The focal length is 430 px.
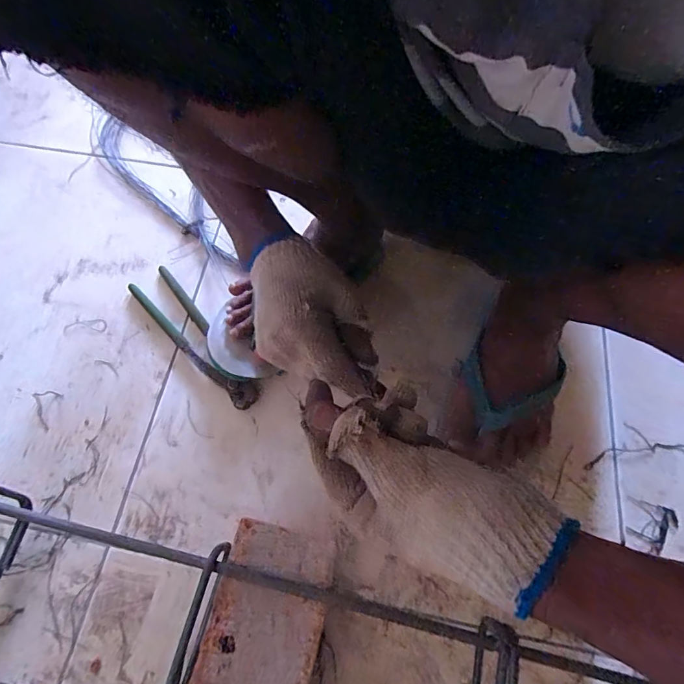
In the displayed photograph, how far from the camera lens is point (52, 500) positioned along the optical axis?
423 millimetres

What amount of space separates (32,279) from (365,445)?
20.63 inches

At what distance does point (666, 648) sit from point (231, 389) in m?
0.392

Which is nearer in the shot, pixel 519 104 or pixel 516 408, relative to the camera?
pixel 519 104

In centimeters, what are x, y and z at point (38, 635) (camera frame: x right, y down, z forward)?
(-28.0, 27.0, 37.6)

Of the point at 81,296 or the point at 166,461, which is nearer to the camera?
the point at 166,461

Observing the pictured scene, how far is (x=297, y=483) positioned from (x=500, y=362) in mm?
249

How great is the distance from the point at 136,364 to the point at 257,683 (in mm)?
340

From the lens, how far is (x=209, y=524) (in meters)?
0.429

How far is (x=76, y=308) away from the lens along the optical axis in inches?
20.33

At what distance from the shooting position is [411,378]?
525 millimetres

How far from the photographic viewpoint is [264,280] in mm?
359

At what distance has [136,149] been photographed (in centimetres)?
62.5

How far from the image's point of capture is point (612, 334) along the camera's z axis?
53.7cm

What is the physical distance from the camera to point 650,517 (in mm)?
463

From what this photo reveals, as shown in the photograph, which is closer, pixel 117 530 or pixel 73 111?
pixel 117 530

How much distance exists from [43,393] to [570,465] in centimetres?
58.6

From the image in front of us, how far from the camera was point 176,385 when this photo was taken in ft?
1.608

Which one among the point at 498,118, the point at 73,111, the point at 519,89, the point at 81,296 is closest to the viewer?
the point at 519,89

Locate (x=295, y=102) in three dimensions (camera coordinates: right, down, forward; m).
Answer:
(-0.030, -0.151, 0.273)

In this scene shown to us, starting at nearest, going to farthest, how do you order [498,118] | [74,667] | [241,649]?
[498,118]
[241,649]
[74,667]

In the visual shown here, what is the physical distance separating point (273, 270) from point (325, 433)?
163 millimetres

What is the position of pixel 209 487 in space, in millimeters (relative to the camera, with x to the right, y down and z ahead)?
(-141, 154, 446)
